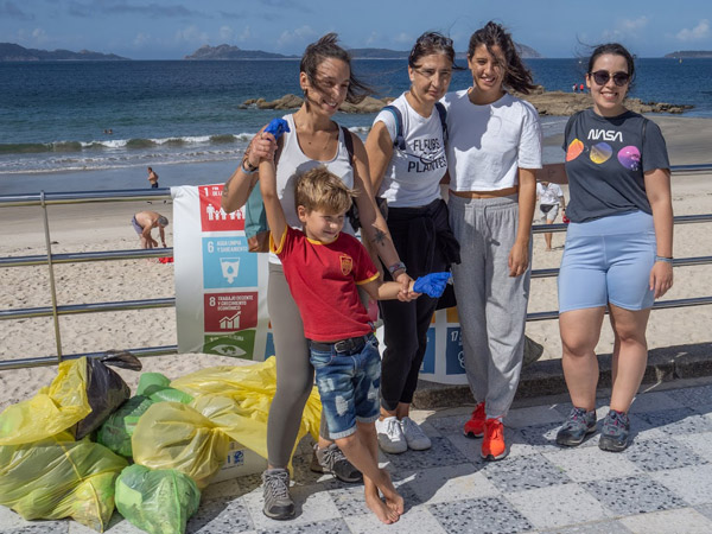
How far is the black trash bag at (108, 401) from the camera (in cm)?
334.2
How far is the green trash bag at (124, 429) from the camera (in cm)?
333.0
